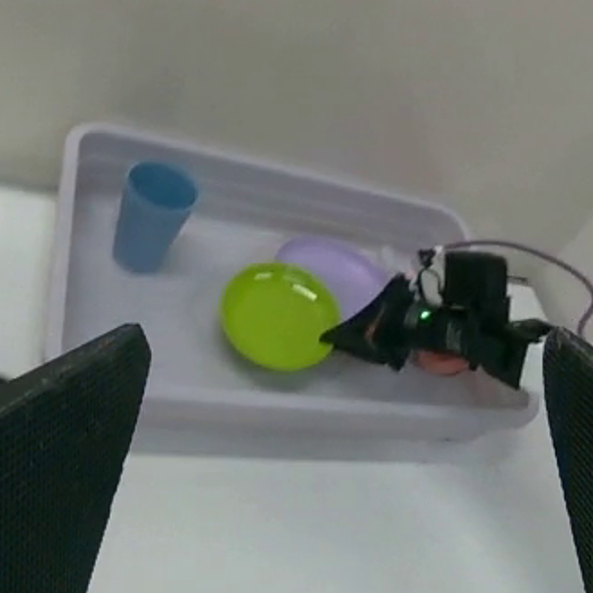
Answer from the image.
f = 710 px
1. Across, is the green plate seen at [274, 307] bigger than 6 inches?
no
2. Please check if the cup's width goes beyond 5.3 inches.
no
3. The cup — how long is it?
5.3 inches
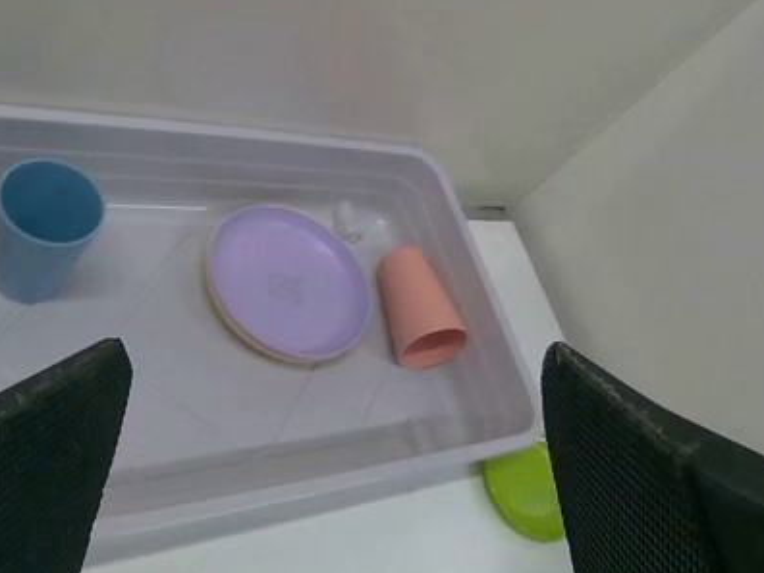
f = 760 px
4. Across, is the lilac plate seen at [290, 286] bigger than 10 inches?
no
